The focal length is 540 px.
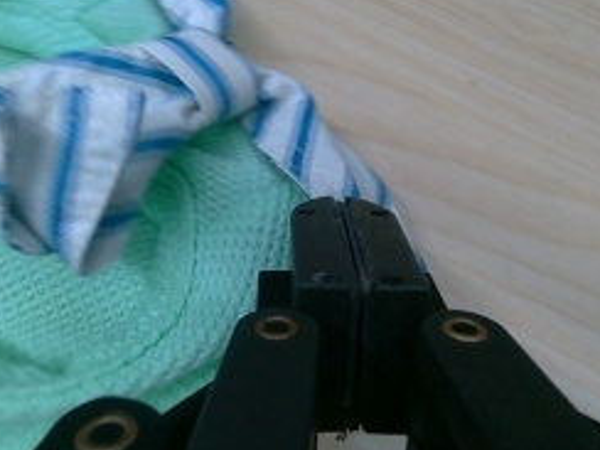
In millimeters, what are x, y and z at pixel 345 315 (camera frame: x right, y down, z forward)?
(6, 12, 73)

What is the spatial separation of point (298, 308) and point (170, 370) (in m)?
0.03

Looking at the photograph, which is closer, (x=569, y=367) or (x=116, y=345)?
(x=116, y=345)

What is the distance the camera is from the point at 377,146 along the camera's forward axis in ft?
0.49

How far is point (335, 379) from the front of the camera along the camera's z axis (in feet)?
0.25

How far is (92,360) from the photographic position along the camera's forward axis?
9.6 cm

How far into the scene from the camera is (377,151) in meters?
0.15

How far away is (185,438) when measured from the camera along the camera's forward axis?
63 millimetres

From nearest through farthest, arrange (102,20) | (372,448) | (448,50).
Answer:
(372,448), (102,20), (448,50)

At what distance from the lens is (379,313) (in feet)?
0.24

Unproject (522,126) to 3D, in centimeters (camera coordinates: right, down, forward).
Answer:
(6.4, -2.9, 15.5)

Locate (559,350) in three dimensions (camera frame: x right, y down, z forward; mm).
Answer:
(60, 29, 127)

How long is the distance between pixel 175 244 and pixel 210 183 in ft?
0.05

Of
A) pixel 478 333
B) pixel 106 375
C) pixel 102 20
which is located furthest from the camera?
pixel 102 20

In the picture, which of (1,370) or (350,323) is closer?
(350,323)

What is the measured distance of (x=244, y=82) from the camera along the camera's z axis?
0.12 m

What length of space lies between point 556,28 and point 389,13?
55mm

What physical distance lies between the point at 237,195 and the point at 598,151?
107 millimetres

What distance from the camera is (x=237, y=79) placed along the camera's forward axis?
11.7 centimetres

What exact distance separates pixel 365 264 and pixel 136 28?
10.3 cm

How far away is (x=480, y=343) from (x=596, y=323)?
0.08 m

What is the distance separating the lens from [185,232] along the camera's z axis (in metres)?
0.11

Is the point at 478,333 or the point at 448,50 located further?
the point at 448,50
